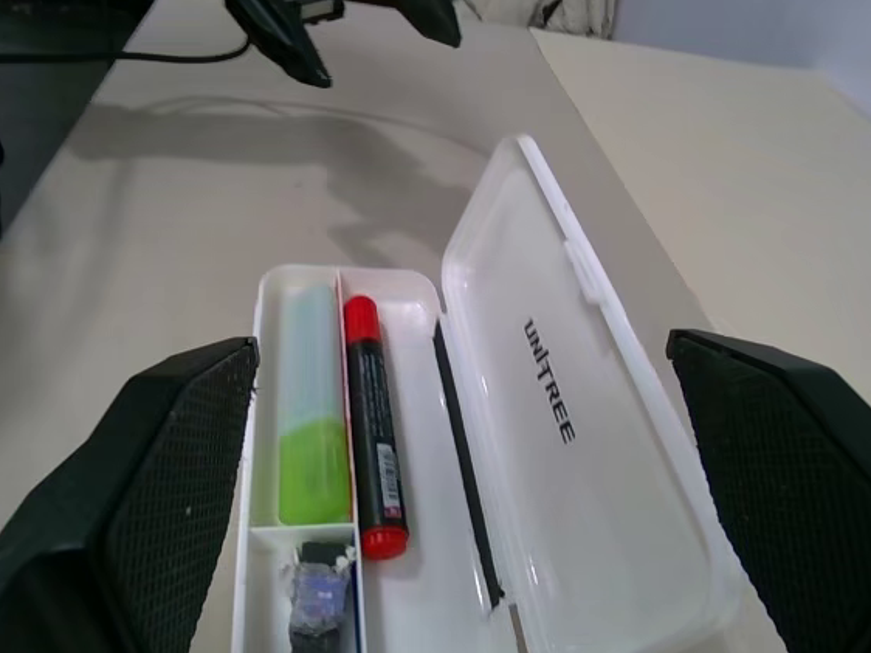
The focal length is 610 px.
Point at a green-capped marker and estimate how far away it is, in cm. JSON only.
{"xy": [313, 425], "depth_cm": 22.6}
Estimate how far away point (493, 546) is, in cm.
21.5
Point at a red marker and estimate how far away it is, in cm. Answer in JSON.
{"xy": [371, 422], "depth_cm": 23.3}
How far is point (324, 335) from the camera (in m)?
0.259
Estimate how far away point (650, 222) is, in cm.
41.9
